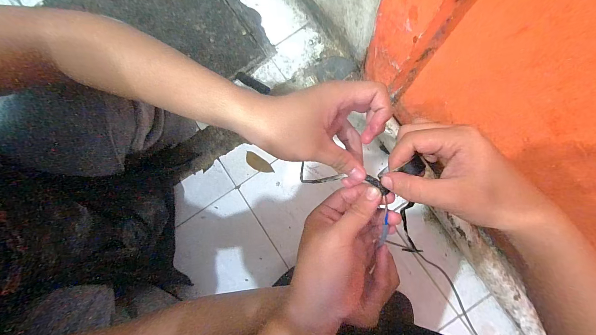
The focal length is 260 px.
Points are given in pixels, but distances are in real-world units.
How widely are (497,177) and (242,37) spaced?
2.537ft

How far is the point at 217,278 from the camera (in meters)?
0.690

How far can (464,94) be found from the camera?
44.8cm

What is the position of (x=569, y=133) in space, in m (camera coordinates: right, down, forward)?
(0.336, -0.041, 0.324)

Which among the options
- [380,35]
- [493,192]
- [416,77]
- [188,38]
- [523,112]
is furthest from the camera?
[188,38]

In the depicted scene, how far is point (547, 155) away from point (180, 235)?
766 mm

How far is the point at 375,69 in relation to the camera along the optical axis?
54.6 centimetres

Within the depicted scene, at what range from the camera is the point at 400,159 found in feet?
0.778

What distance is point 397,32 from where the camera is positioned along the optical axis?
417mm

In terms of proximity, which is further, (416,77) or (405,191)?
(416,77)

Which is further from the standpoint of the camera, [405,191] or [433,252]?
[433,252]

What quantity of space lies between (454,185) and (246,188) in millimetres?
580

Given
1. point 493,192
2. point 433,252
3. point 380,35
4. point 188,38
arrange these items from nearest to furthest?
point 493,192 < point 380,35 < point 433,252 < point 188,38

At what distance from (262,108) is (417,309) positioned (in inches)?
25.24

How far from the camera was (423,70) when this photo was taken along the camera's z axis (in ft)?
1.611

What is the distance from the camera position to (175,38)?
2.518 feet

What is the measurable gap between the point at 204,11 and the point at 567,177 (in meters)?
0.928

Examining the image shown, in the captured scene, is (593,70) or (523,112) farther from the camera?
(523,112)

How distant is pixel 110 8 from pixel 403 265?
3.614 ft

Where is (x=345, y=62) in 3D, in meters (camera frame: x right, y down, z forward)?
(0.121, -0.267, 0.667)

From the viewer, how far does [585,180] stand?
33.7 cm

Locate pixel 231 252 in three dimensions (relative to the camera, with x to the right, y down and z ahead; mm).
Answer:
(-179, 229, 705)

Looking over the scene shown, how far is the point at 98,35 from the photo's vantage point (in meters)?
0.258
